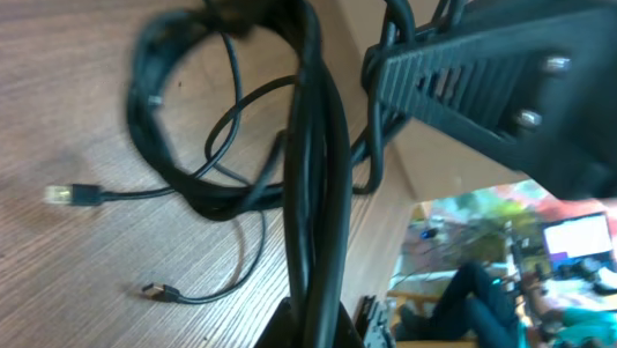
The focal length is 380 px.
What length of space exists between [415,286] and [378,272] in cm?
174.3

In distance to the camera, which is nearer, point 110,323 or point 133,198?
point 110,323

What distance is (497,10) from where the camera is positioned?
0.446ft

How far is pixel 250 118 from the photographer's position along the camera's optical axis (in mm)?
465

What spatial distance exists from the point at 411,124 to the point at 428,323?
1279 mm

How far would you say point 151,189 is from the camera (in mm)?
332

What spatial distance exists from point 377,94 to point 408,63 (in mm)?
15

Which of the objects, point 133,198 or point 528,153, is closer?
point 528,153

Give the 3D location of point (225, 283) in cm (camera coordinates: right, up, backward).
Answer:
(-8.3, -11.1, -37.7)

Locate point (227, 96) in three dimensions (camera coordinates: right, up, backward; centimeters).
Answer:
(-9.4, 8.9, -43.8)

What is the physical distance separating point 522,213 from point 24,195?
2577 mm

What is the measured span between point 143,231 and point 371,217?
17.75 inches

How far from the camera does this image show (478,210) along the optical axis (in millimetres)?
2485

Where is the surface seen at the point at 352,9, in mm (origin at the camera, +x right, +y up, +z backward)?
(92, 338, -778)

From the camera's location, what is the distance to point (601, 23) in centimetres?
12.2

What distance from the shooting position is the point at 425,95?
0.14m

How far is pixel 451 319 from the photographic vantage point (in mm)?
1640

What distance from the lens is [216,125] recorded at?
0.40 m

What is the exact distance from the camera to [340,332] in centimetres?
7.2

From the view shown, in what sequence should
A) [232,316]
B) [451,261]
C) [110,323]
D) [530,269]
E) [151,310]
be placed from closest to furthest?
[110,323] → [151,310] → [232,316] → [530,269] → [451,261]

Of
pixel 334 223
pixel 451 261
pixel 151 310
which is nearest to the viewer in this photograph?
pixel 334 223

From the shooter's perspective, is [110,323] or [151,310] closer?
[110,323]
